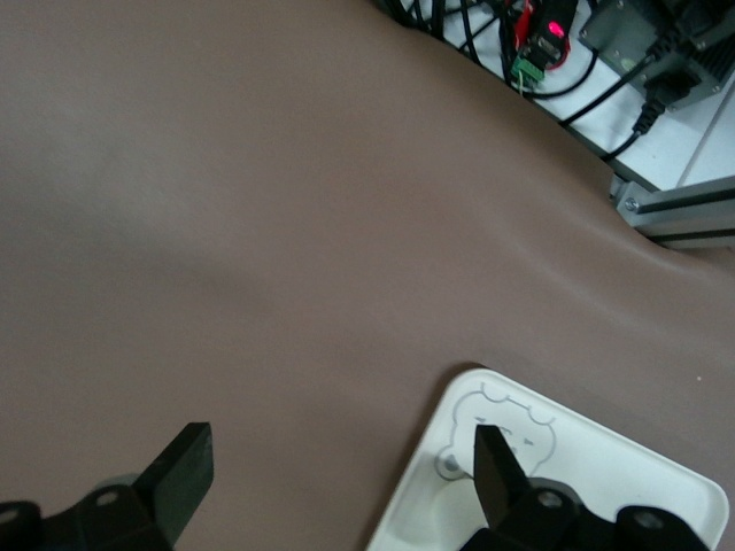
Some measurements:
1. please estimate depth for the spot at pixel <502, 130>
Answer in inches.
Approx. 15.4 in.
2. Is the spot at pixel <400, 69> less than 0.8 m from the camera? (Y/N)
Y.
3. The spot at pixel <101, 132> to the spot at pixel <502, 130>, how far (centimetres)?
Approx. 32.9 cm.
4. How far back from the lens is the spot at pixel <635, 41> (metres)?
Approx. 0.378 m.
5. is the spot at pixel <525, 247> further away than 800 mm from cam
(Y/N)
N.
